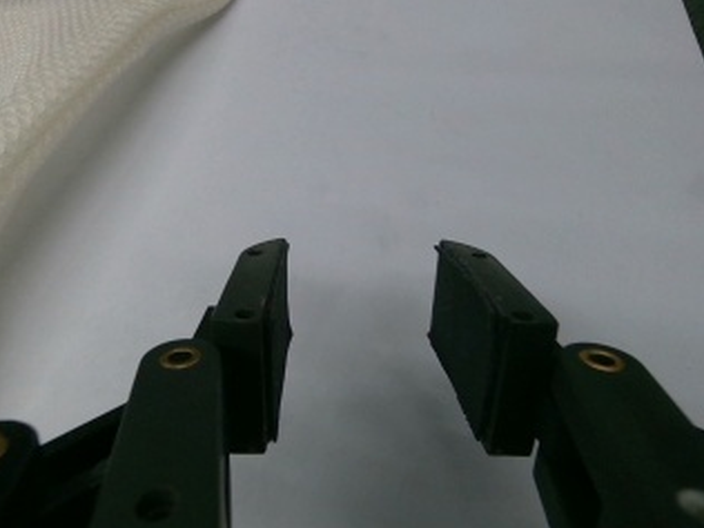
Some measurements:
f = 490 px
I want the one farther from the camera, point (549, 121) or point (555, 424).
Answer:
point (549, 121)
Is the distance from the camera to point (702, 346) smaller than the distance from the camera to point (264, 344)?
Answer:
no
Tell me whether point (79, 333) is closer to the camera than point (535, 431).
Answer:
no
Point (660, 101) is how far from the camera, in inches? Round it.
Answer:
7 inches
